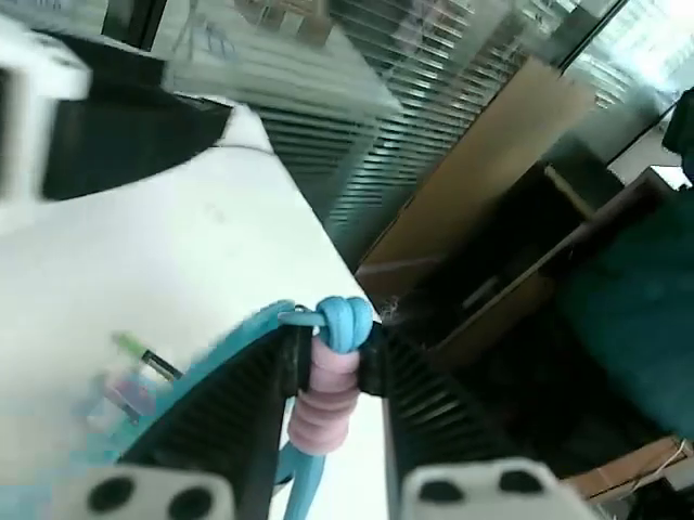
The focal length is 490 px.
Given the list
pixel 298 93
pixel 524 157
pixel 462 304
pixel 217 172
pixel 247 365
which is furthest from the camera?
pixel 462 304

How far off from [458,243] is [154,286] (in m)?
1.443

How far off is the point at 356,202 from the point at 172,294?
815 mm

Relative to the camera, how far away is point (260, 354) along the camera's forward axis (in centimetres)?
11.8

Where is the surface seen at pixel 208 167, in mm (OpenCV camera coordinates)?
(-196, -122, 641)

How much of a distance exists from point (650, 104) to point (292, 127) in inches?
56.58

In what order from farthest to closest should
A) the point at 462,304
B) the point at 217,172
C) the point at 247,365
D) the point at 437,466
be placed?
1. the point at 462,304
2. the point at 217,172
3. the point at 247,365
4. the point at 437,466

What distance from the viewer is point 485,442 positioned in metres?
0.089

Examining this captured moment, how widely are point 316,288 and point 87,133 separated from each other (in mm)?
436

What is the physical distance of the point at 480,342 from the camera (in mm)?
1411

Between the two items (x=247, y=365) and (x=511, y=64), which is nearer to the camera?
(x=247, y=365)

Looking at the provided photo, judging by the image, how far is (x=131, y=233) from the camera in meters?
0.496

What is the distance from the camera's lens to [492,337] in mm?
1383

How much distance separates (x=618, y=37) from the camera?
1.253m

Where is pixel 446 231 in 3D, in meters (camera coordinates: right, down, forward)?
(0.296, -0.098, 1.645)

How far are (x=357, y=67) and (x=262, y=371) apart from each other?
89.0 cm

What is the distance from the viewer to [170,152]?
20.4 cm

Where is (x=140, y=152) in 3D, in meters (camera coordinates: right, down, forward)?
(-0.085, -0.042, 0.191)

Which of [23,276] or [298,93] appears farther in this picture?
[298,93]

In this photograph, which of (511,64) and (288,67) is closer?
(288,67)

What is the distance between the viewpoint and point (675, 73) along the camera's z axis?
1628 mm

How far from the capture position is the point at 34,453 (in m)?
0.332

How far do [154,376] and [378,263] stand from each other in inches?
47.05
